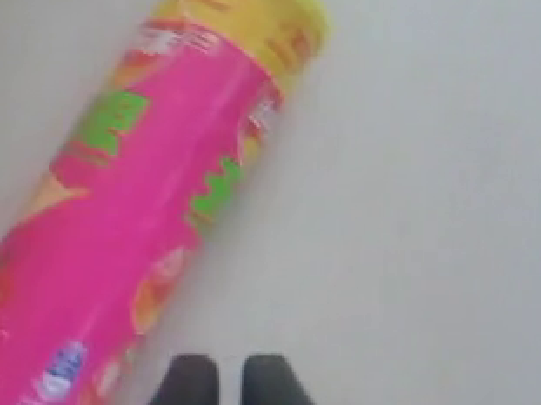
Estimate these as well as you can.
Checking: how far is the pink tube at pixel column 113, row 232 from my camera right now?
It's roughly 28.2 centimetres from the lens.
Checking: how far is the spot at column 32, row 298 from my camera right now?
It's roughly 27.3 centimetres from the lens.
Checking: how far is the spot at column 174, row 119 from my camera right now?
It's roughly 29.3 centimetres from the lens.
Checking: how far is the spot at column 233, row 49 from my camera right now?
It's roughly 30.1 centimetres from the lens.
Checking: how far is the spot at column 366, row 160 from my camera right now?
It's roughly 37.2 centimetres from the lens.
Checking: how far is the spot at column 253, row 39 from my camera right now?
It's roughly 30.3 centimetres from the lens.
